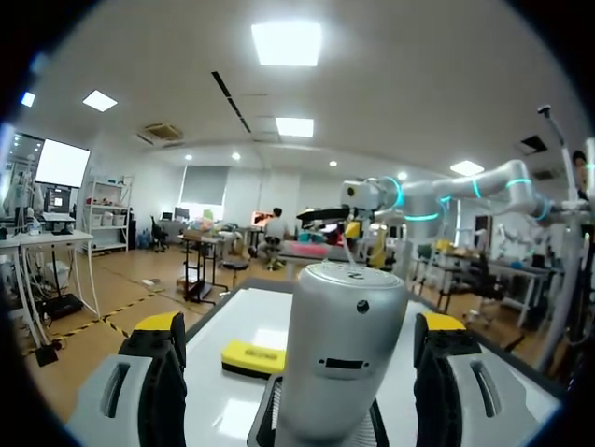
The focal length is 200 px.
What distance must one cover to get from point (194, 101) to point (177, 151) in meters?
2.249

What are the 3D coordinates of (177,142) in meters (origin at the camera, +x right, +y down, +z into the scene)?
(-2.847, -1.943, 3.807)

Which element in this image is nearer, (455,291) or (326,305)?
(326,305)

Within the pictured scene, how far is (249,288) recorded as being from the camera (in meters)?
0.599

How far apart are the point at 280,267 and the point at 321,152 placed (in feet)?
8.632

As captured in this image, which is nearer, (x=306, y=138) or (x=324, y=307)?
(x=324, y=307)

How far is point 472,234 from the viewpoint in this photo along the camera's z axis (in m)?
3.766

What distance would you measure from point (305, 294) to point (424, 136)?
3511 mm

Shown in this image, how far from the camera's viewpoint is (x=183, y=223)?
4775 mm

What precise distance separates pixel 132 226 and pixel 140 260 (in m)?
1.328

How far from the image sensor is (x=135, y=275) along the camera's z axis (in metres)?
2.171

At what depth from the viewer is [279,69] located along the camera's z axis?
67.30 inches

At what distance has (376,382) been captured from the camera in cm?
5.7

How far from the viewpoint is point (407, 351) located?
28.2 centimetres

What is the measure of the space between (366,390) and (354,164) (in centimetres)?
471.7

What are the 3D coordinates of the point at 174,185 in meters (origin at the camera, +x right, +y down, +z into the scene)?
(-3.708, -1.164, 5.055)

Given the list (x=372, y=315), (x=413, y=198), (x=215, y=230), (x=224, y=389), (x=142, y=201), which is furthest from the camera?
(x=142, y=201)

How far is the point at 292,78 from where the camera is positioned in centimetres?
185.7

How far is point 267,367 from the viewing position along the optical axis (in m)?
0.210

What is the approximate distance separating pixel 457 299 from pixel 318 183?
14.090 ft

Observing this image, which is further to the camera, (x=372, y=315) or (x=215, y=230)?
(x=215, y=230)

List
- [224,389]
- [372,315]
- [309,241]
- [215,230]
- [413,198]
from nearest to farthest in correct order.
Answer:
[372,315] → [224,389] → [413,198] → [309,241] → [215,230]

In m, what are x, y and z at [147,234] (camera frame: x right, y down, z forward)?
(-3.994, 0.244, 4.141)
